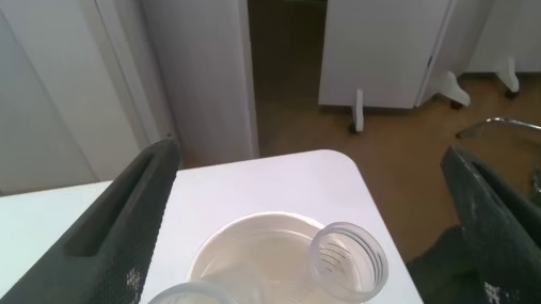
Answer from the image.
- What is the range offset of the spot at pixel (423, 19) behind the spot at pixel (277, 185) (centimetres)? Use a full sentence.
- The extra depth of the spot at pixel (423, 19) over the spot at pixel (277, 185) is 85.1 cm.
- What's the extra depth of the spot at pixel (51, 80) beyond the spot at pixel (18, 267) (centimetres)? Use a full sentence.
- The additional distance from the camera to the spot at pixel (51, 80), beyond the spot at pixel (18, 267), is 67.6 cm.
- What is the depth value of the spot at pixel (409, 25) (centimetres)? Use a full sentence.
- The range from the camera to the spot at pixel (409, 25) is 116.8 cm.
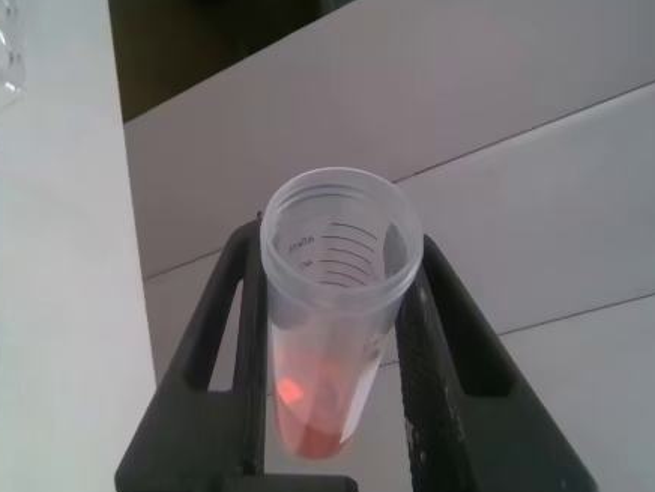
- What is the range offset of the spot at pixel (308, 54) behind the spot at pixel (66, 352) (centimetres)? Use a full sentence.
- The extra depth of the spot at pixel (308, 54) over the spot at pixel (66, 352) is 78.1 cm.
- What's the extra depth of the spot at pixel (501, 319) beyond the spot at pixel (648, 378) (centimetres)? Use a full sentence.
- The additional distance from the camera to the spot at pixel (501, 319), beyond the spot at pixel (648, 378), is 19.6 cm.
- What is the depth value of the spot at pixel (613, 316) (centimetres)? Use a full sentence.
- The range from the camera to the spot at pixel (613, 316) is 91.3 cm.
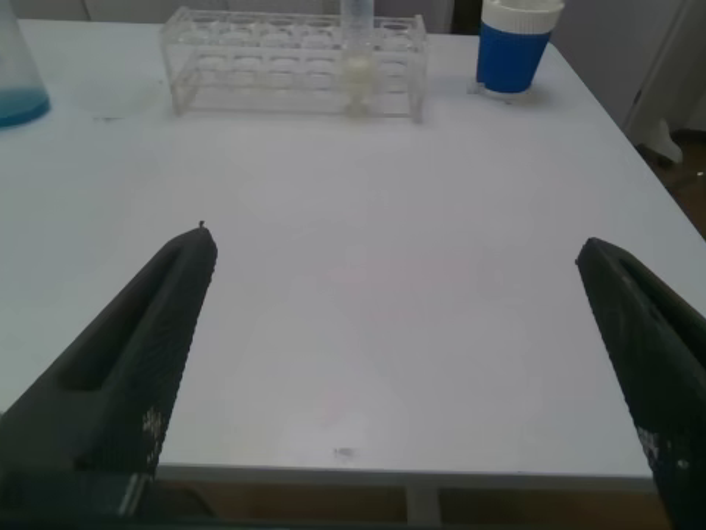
- What's the extra depth of the spot at pixel (484, 292) beyond the spot at pixel (681, 354) (centimetres)? Use a full sentence.
- The additional distance from the camera to the spot at pixel (484, 292), beyond the spot at pixel (681, 354), is 22.4 cm.
- What is the depth value of the spot at pixel (0, 93) (centimetres)? Use a full sentence.
- The range from the camera to the spot at pixel (0, 93) is 41.8 cm.
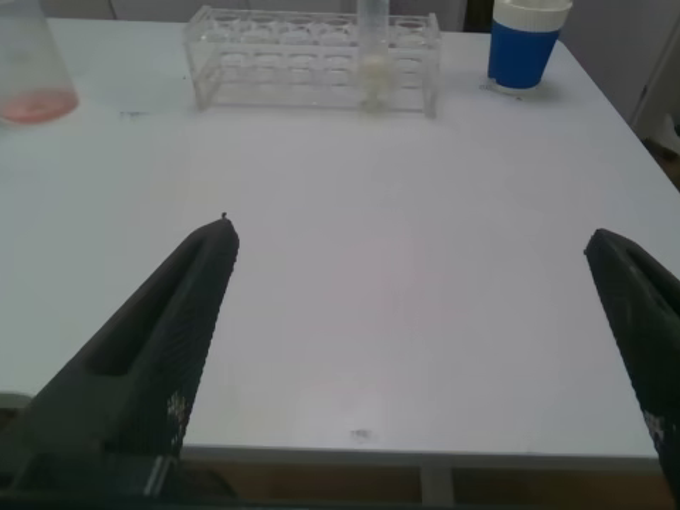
- What's the extra depth of the spot at pixel (395, 245) beyond the spot at pixel (330, 459) (centimetres)? Use a full sentence.
- The additional distance from the camera to the spot at pixel (395, 245), beyond the spot at pixel (330, 459), is 10.0 cm.
- What is the depth value of the spot at pixel (514, 343) (centimetres)? Use a full sentence.
- The range from the camera to the spot at pixel (514, 343) is 26.4 cm.
